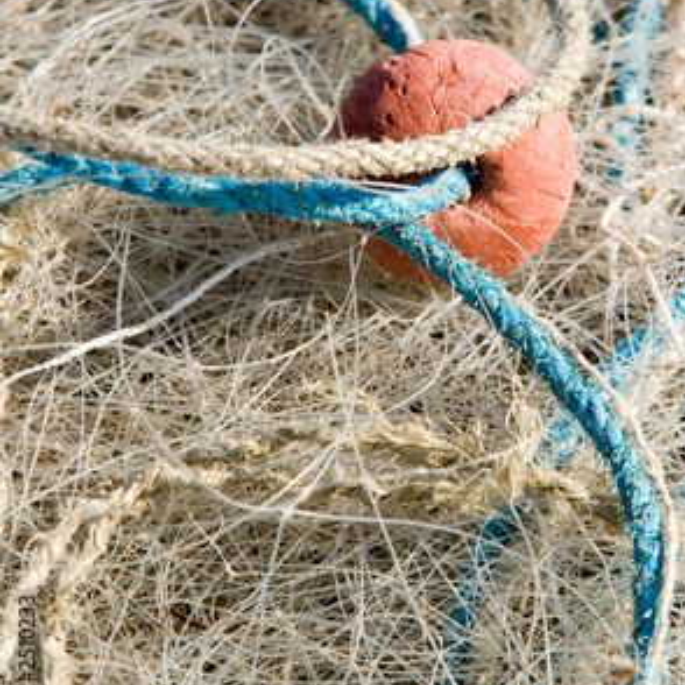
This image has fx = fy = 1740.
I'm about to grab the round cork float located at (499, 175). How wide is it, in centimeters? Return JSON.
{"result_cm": 7.5}
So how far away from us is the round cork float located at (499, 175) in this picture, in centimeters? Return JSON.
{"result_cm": 54.8}
